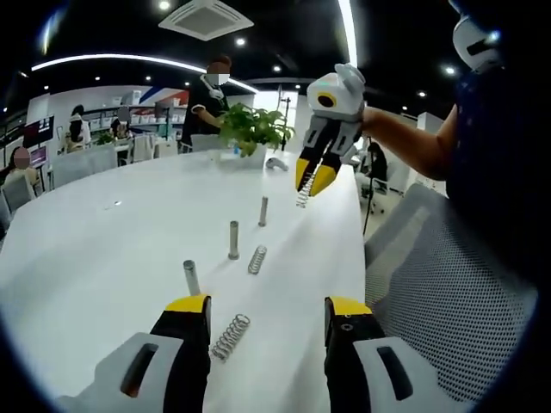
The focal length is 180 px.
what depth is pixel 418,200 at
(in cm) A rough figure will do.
24 cm
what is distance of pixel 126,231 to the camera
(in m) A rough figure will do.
0.26 m
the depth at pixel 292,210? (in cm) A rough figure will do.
45 cm
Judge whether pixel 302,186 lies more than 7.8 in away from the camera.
yes
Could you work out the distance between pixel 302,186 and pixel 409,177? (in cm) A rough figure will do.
509 cm
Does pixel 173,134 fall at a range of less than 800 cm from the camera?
yes
